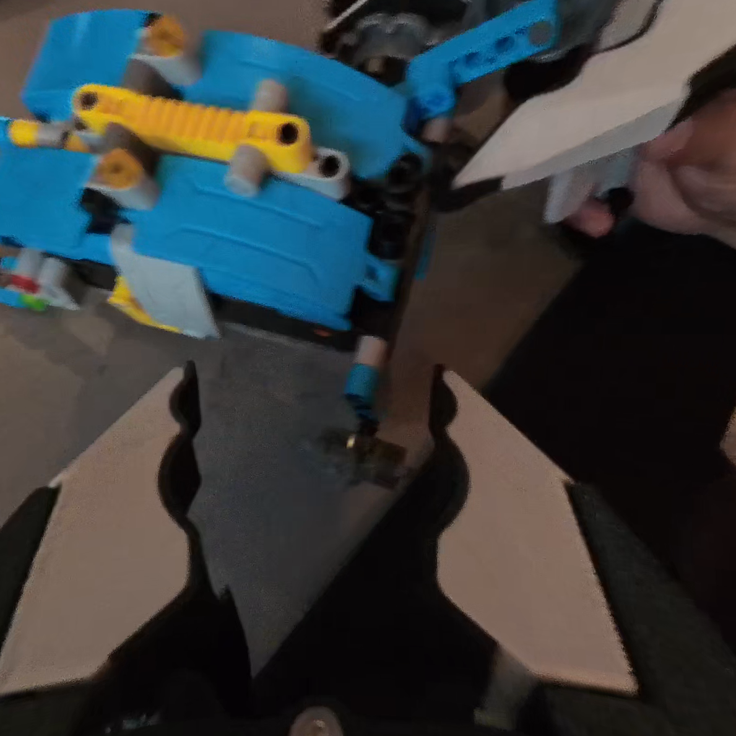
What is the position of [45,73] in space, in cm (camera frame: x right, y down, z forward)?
(-9.1, -8.0, 14.0)

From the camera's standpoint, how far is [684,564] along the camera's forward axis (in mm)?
214

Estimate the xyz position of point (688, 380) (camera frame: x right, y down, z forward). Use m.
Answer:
(0.152, 0.010, 0.258)

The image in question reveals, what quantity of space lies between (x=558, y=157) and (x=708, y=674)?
0.412ft

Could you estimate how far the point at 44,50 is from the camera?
14.3 centimetres

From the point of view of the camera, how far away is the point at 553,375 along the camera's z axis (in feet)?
0.770

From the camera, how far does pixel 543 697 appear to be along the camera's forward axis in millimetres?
60

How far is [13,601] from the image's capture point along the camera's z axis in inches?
2.42

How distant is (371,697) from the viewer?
0.471 feet

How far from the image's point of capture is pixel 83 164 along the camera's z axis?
12.9cm

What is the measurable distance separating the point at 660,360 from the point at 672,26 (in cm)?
15.0

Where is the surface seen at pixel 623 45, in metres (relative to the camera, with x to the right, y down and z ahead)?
(0.067, -0.085, 0.151)

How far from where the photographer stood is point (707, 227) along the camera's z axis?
0.900 ft

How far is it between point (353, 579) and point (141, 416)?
0.321 feet

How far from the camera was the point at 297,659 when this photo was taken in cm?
14.7
